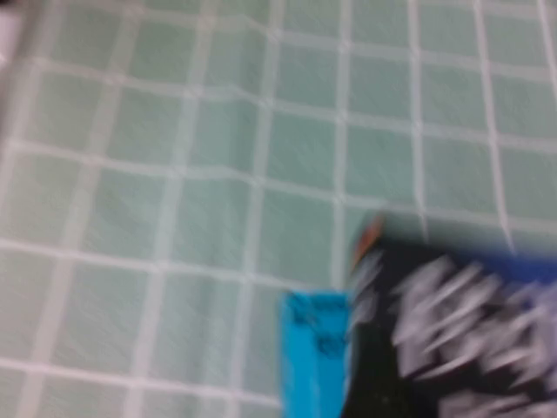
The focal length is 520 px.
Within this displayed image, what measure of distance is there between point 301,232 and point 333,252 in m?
0.017

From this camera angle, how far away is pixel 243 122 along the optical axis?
10.69 inches

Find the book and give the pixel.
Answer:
(453, 340)

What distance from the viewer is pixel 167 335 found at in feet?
0.712

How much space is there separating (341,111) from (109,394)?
17.5 centimetres

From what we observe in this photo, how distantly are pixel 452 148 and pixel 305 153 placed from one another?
76 millimetres

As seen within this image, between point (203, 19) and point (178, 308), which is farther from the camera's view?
point (203, 19)

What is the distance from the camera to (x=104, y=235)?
0.780ft

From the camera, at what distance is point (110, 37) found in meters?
0.297

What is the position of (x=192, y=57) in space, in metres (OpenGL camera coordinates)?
(-0.044, 0.088, -0.293)

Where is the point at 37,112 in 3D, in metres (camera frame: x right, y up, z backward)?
(-0.119, 0.052, -0.269)

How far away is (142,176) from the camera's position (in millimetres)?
254

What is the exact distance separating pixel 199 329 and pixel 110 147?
10.4 centimetres

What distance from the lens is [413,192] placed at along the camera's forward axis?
10.07 inches

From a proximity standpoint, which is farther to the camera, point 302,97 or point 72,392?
point 302,97

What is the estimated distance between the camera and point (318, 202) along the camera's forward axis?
250mm

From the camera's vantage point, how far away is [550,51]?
307mm
